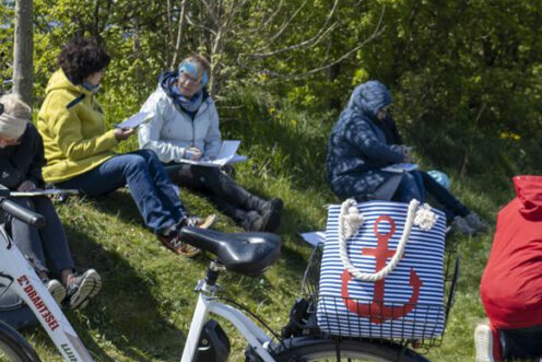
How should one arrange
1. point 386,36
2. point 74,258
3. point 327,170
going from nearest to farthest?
point 74,258 → point 327,170 → point 386,36

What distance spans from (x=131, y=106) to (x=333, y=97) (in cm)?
335

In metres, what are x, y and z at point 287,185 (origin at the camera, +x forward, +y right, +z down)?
(9.20, 0.14, 0.04)

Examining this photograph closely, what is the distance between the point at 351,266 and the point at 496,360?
9.84ft

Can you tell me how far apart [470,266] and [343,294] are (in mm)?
5119

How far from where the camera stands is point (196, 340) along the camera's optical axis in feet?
13.1

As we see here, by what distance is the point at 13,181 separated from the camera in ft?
19.5

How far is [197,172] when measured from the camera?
8.17 meters

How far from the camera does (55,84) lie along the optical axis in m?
7.46

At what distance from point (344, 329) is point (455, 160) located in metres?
8.63

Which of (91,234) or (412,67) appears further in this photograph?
(412,67)

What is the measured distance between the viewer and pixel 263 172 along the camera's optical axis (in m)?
9.34

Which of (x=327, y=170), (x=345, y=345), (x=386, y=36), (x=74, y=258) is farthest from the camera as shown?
(x=386, y=36)

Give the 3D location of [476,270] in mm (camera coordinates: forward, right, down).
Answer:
(8807, 1606, 699)

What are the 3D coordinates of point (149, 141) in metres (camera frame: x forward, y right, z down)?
(7.99, -0.83, -0.27)

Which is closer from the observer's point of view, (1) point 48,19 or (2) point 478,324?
(2) point 478,324

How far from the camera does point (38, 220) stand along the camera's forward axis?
12.5ft

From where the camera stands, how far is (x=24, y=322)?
5984 millimetres

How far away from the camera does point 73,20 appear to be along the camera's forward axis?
390 inches

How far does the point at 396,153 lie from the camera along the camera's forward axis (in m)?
8.86

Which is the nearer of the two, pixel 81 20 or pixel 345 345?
pixel 345 345

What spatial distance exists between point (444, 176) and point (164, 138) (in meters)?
2.66

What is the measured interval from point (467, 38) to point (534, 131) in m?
1.80
